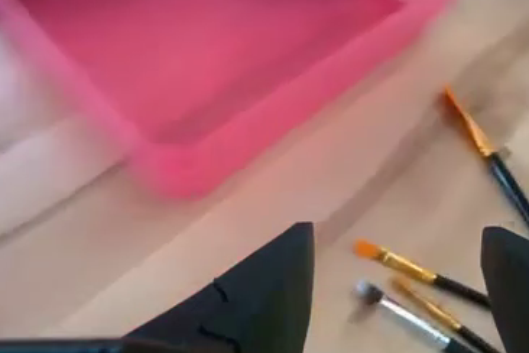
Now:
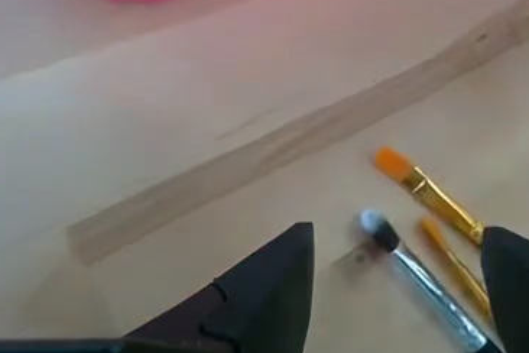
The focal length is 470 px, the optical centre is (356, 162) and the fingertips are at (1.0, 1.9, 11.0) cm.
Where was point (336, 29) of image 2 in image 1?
[312, 175]
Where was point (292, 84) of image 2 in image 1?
[295, 217]
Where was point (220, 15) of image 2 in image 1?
[245, 187]
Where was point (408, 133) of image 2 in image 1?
[372, 228]
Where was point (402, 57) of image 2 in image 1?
[355, 180]
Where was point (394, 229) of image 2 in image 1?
[377, 288]
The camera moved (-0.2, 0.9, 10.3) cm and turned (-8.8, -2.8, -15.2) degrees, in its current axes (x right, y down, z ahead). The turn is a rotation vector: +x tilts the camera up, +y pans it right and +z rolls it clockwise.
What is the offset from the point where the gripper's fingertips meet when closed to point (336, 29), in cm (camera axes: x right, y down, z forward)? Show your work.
Same point in image 1: (312, 175)
Lens distortion: small
With the camera's turn undone = (312, 175) rotated by (8.8, 2.8, 15.2) degrees = (342, 94)
Shift in y = 94 - 29 = 65 px
Pixels from centre = 94 - 162 = -68 px
Depth = (focal length * move down - pixels from centre * move ahead) / shift = (470 * 0.9 - (-68) * 10.3) / 65 = (423 - (-700.4)) / 65 = 1123.4 / 65 = 17.3 cm
Right of the camera = (x - centre x) * depth / focal length = (336 - 356) * 17.3 / 470 = -0.7 cm
Down from the camera = (y - centre y) * depth / focal length = (29 - 162) * 17.3 / 470 = -4.9 cm
Offset = (right, down, depth) - fingertips = (-0.7, -4.9, 17.3) - (1.0, 1.9, 11.0) = (-1.7, -6.8, 6.3) cm
If I closed now, would that point be between the fingertips? no
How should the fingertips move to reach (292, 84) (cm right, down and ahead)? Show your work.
Same point in image 1: (295, 217)
Lens distortion: small
With the camera's turn undone = (295, 217) rotated by (8.8, 2.8, 15.2) degrees = (316, 131)
Shift in y = 131 - 84 = 47 px
Pixels from centre = 131 - 162 = -31 px
Depth = (focal length * move down - pixels from centre * move ahead) / shift = (470 * 0.9 - (-31) * 10.3) / 47 = (423 - (-319.3)) / 47 = 742.3 / 47 = 15.8 cm
Right of the camera = (x - centre x) * depth / focal length = (292 - 356) * 15.8 / 470 = -2.2 cm
Down from the camera = (y - centre y) * depth / focal length = (84 - 162) * 15.8 / 470 = -2.6 cm
Offset = (right, down, depth) - fingertips = (-2.2, -2.6, 15.8) - (1.0, 1.9, 11.0) = (-3.2, -4.5, 4.8) cm
If I closed now, would that point be between the fingertips? no
